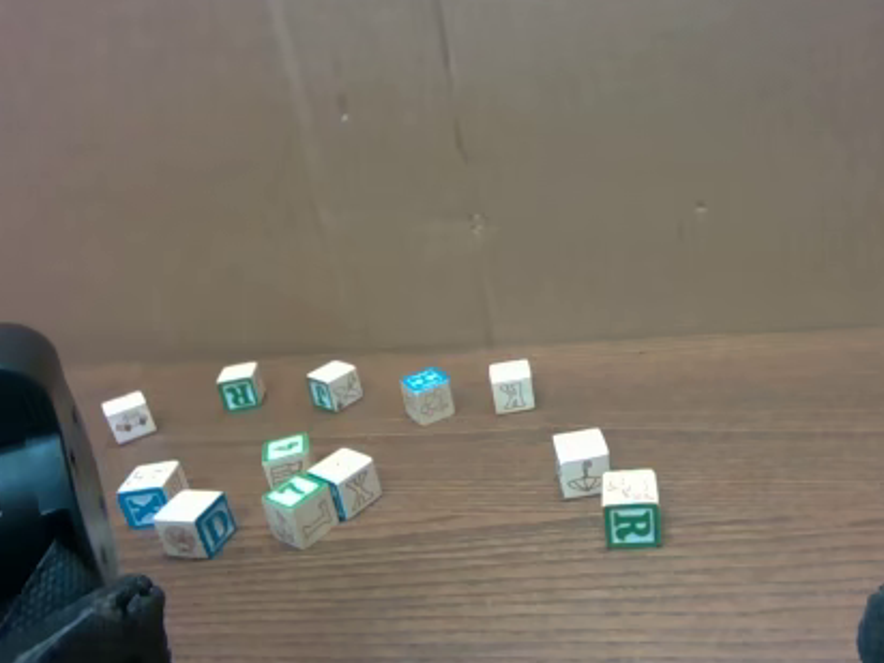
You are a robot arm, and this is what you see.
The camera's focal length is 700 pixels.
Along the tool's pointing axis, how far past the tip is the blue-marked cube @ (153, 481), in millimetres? 308 mm.
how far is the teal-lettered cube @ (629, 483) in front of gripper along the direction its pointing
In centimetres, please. 25.1 cm.
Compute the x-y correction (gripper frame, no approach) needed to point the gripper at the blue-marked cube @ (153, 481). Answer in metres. 0.250 m to the left, 0.191 m down.
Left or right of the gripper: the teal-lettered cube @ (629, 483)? Right.
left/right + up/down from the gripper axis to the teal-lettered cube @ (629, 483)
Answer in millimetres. 53 mm to the right, 152 mm down.
